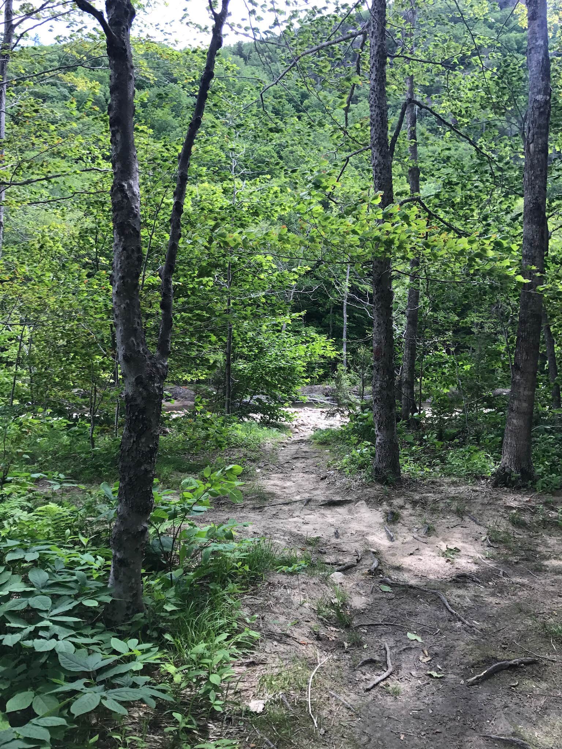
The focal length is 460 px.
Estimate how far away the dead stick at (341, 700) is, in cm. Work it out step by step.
Edge pixels: (329, 690), (357, 712)
Real span ≈ 20.6 cm
Apparent span = √((357 - 329)² + (712 - 690)²) = 36 px
Depth = focal length · real span / apparent span = 460 · 20.6 / 36 = 263.2 cm
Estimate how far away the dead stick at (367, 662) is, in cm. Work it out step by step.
Edge pixels: (354, 668), (380, 662)
Real span ≈ 18.4 cm
Apparent span = √((380 - 354)² + (668 - 662)²) = 27 px
Depth = focal length · real span / apparent span = 460 · 18.4 / 27 = 313.5 cm
